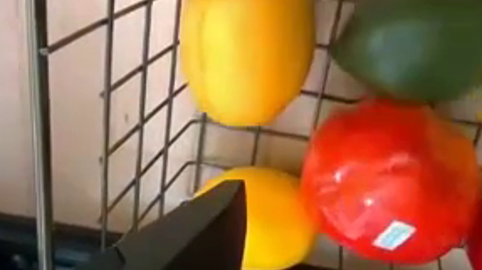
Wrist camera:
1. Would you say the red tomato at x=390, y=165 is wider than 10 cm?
no
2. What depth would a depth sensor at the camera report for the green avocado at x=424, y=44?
around 21.3 cm
